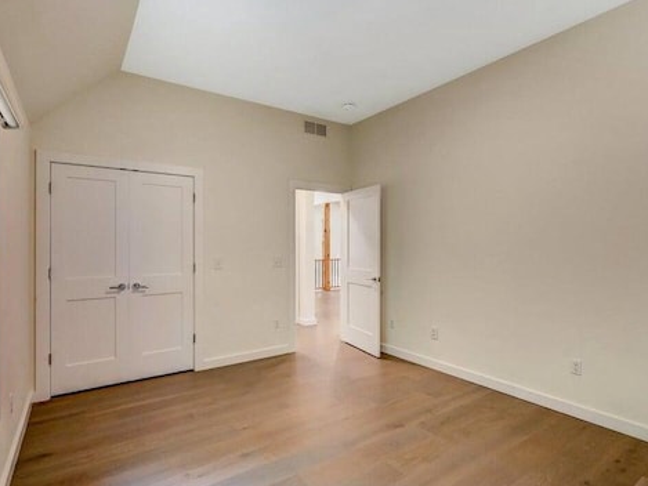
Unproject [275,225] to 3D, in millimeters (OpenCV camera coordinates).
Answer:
(-574, -209, 4291)

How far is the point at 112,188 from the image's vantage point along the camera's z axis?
11.0 ft

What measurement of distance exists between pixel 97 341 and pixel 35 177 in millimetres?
1524

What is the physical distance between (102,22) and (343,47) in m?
1.72

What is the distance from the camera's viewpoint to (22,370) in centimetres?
256

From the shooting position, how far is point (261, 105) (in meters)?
4.17

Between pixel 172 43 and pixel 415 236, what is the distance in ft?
9.71

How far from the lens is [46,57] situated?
2.11 m

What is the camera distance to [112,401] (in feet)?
9.99

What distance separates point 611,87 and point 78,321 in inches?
183

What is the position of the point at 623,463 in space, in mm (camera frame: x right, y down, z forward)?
(1804, 1324, 2223)

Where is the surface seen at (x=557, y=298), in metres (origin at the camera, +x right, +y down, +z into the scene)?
(1.86, 0.44, 2.91)

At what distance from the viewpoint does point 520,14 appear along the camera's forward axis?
8.47ft

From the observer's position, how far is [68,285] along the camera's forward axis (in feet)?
10.4

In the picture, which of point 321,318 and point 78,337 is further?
point 321,318

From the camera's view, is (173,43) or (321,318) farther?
(321,318)

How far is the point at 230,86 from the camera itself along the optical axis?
3692 millimetres

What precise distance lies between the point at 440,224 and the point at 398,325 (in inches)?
51.4

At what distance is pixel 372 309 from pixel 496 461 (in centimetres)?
226

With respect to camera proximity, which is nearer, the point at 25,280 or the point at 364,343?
the point at 25,280

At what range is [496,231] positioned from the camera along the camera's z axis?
130 inches

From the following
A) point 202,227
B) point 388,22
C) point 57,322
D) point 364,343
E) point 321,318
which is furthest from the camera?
point 321,318

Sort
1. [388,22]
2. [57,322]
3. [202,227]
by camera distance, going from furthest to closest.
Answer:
[202,227] > [57,322] > [388,22]
